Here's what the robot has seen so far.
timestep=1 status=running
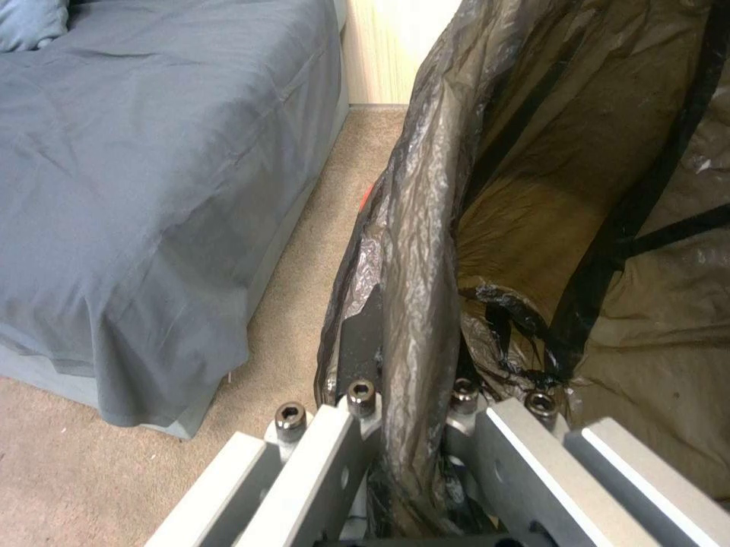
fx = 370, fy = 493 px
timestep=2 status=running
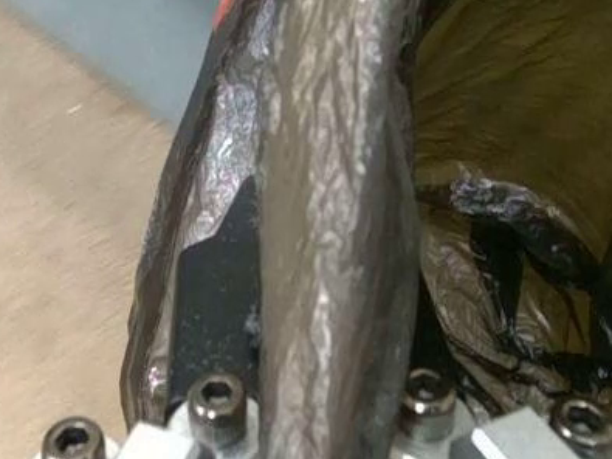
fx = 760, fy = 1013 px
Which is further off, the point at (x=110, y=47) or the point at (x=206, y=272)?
Looks like the point at (x=110, y=47).

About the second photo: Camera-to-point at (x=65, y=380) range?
I'd estimate 0.617 meters.

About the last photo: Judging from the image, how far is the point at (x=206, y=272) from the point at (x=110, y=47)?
Around 0.653 meters.

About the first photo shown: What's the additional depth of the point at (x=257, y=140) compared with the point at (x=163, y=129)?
Something like 0.076 meters.

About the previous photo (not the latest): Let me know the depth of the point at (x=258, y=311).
Depth: 0.703 meters.

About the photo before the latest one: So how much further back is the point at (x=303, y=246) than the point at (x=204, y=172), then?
Something like 0.331 meters.

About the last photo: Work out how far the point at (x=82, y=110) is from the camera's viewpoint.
Looks like 0.769 meters.

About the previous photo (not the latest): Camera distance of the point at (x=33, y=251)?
I'd estimate 0.377 meters.

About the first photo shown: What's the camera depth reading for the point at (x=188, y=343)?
Roughly 0.436 meters.

